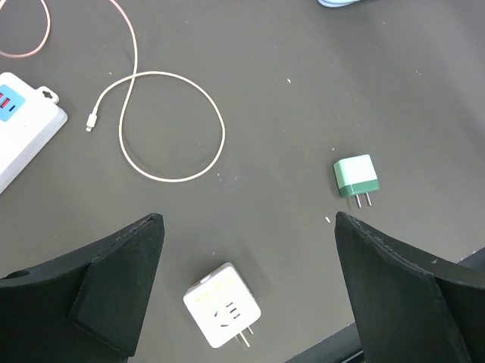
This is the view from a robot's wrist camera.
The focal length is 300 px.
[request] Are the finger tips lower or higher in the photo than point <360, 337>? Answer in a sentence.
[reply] The finger tips are higher in the photo.
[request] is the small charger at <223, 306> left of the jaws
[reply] yes
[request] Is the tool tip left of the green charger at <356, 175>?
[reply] yes
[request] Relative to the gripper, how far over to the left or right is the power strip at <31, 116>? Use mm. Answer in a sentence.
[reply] It comes to 243 mm to the left.
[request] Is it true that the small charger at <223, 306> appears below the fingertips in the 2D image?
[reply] Yes.
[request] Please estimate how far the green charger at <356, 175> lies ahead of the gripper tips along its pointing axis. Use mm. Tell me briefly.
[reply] Something like 148 mm.
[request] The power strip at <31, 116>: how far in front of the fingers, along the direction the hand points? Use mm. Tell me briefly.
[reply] Still 183 mm.
